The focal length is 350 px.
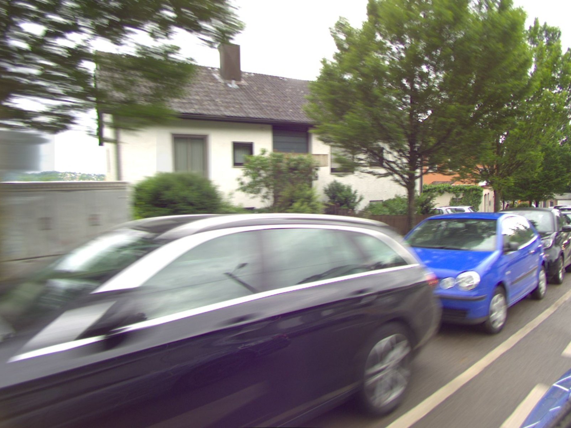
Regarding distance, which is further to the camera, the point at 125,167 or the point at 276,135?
the point at 276,135

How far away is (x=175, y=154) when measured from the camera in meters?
13.8

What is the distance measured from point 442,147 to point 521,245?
4.92 metres

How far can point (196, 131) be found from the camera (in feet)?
45.1

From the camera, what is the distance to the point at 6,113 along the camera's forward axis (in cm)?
402

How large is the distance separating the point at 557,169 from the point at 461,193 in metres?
10.0

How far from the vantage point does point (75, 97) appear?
3.69m

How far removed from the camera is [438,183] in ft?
97.4

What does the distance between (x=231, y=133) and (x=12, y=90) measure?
1125 cm

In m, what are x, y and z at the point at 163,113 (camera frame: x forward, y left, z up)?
(4.28, 1.48, 1.18)

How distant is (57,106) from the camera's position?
4.09 meters

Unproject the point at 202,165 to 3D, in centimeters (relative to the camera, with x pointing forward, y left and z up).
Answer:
(1396, 328, 185)

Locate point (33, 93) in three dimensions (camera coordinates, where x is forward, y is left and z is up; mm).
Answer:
(3999, 2891, 1325)

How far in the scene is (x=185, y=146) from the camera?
13.9 meters

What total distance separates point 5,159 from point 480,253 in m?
5.52

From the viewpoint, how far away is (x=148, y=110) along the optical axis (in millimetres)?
4090

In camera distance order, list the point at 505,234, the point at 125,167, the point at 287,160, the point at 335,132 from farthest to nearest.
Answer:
the point at 125,167 → the point at 287,160 → the point at 335,132 → the point at 505,234

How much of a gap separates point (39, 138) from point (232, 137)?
34.3 ft

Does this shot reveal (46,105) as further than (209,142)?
No

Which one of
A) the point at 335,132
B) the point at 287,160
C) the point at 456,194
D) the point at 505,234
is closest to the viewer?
the point at 505,234

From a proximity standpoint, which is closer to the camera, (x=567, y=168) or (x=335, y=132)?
(x=335, y=132)

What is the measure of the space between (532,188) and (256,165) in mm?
31483

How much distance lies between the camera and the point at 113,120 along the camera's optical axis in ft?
15.3
